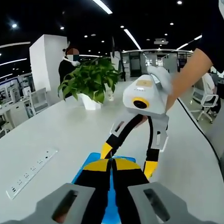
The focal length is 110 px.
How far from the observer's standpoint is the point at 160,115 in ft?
0.559

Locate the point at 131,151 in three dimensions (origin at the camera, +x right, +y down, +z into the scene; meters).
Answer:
(0.064, 0.128, 0.319)

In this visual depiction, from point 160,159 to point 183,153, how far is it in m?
0.083

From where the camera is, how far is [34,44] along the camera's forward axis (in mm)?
2153

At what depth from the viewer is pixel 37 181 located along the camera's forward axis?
0.685 ft

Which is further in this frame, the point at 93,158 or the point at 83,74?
the point at 83,74

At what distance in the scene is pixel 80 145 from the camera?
1.231ft

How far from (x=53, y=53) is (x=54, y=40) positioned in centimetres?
46.6

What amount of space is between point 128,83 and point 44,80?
252.2cm

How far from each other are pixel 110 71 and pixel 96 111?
26.2 cm

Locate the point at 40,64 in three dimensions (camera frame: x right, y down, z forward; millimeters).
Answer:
(-2132, -1437, 2369)

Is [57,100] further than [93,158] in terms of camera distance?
Yes

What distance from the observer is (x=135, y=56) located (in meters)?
5.157

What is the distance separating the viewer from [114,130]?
20.9 cm

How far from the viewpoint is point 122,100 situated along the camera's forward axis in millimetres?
813

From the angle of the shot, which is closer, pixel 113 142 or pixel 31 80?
pixel 113 142

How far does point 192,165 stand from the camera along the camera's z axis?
20.4cm
